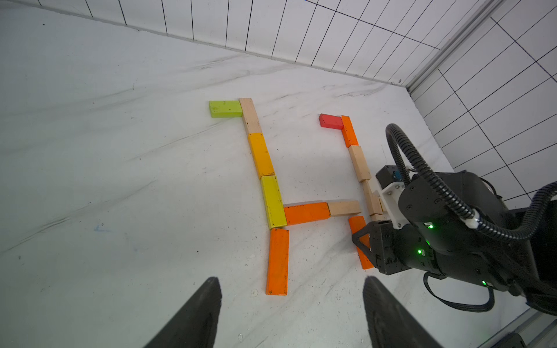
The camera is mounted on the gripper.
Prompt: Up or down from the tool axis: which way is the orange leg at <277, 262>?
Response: Down.

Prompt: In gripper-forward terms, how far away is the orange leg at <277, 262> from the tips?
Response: ~14.7 centimetres.

